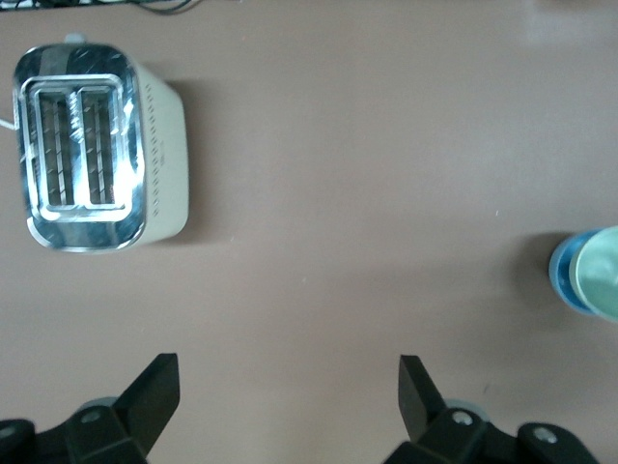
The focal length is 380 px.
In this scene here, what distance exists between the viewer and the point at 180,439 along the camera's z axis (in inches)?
26.26

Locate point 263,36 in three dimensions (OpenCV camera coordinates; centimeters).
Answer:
(-7.9, -32.4, 60.3)

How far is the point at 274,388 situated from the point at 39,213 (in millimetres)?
447

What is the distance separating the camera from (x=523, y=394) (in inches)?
25.45

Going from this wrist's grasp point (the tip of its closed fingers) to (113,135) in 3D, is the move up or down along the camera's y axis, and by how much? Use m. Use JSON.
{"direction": "up", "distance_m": 0.187}

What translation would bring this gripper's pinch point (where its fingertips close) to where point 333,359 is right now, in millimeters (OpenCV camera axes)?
(48, 151, 484)

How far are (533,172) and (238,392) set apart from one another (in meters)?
0.627

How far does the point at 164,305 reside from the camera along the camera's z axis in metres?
0.646

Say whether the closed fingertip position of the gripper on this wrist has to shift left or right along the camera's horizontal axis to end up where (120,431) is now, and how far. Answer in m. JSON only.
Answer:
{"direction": "left", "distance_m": 0.044}

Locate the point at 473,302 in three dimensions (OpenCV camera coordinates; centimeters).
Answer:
(27.5, 11.2, 63.4)

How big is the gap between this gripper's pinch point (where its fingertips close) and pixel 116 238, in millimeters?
391

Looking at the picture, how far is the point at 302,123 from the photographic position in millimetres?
614

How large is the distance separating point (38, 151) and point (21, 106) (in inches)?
2.16

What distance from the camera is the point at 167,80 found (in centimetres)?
61.2

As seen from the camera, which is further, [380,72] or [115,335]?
[115,335]

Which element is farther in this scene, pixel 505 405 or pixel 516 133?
pixel 505 405

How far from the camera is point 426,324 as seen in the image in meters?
0.639

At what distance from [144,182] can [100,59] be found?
6.02 inches

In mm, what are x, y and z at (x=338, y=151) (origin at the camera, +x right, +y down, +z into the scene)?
(43, -140, 617)

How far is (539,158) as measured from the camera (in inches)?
24.02

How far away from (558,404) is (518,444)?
0.704 meters

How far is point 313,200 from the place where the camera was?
0.624m

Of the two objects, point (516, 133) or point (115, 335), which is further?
point (115, 335)

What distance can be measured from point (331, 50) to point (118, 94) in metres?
0.333

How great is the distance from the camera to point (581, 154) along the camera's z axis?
60.8 centimetres
